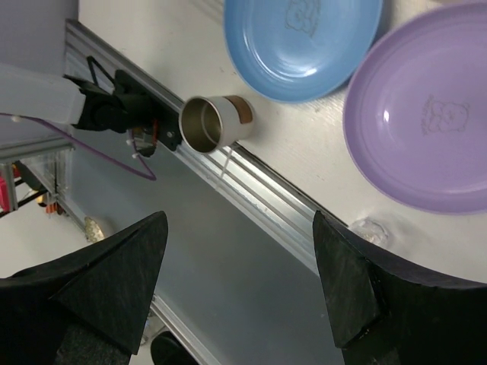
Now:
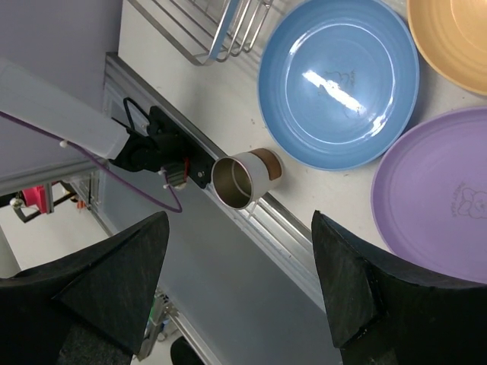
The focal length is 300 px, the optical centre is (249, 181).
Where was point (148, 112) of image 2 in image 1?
[113, 76]
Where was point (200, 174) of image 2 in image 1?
[170, 134]
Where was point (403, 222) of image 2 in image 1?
[376, 149]
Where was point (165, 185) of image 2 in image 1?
[134, 155]
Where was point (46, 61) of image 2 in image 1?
out of view
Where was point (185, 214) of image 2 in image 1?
[159, 183]
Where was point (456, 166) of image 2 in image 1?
[423, 79]
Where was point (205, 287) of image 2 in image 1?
[182, 262]
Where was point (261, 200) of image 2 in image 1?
[234, 154]
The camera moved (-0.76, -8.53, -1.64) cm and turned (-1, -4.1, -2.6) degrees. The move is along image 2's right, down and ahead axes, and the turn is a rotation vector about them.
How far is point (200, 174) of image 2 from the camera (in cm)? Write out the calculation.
Same point in image 1: (170, 134)
Lens distortion: small
Corrected for the turn = (170, 134) rotated by (1, 4.1, 2.6) degrees = (195, 126)
Shift in y = 126 − 174 = -48 px
Pixels from centre = 126 − 181 = -55 px
Depth = (focal length × move down − pixels from centre × move ahead) ÷ shift = (300 × (-8.53) − (-55) × (-1.64)) ÷ (-48) = (-2559 − 90.2) ÷ (-48) = -2649.2 ÷ (-48) = 55.2 cm
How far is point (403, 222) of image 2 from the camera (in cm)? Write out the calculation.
Same point in image 1: (376, 149)
Lens distortion: small
Corrected for the turn = (376, 149) rotated by (1, 4.1, 2.6) degrees = (404, 149)
Shift in y = 149 − 222 = -73 px
Pixels from centre = 149 − 181 = -32 px
Depth = (focal length × move down − pixels from centre × move ahead) ÷ shift = (300 × (-8.53) − (-32) × (-1.64)) ÷ (-73) = (-2559 − 52.48) ÷ (-73) = -2611.48 ÷ (-73) = 35.8 cm
